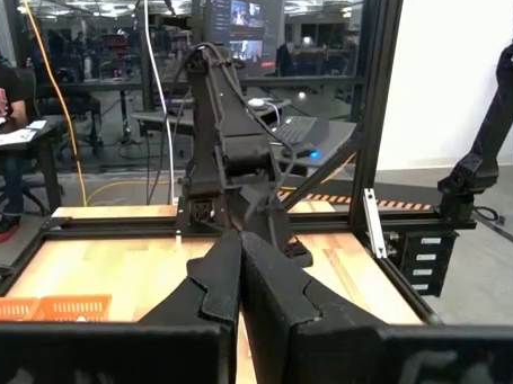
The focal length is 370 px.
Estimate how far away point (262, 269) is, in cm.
8.0
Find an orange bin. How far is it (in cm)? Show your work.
Position in the image: (63, 309)
Edge pixels: (35, 308), (108, 308)
Size in the image = 108 - 35 = 73 px
True size ≈ 11.1 cm
Depth = focal length × true size / size in the image = 370 × 11.1 / 73 = 56.3 cm
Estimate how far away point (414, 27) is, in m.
2.781
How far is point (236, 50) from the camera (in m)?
1.309
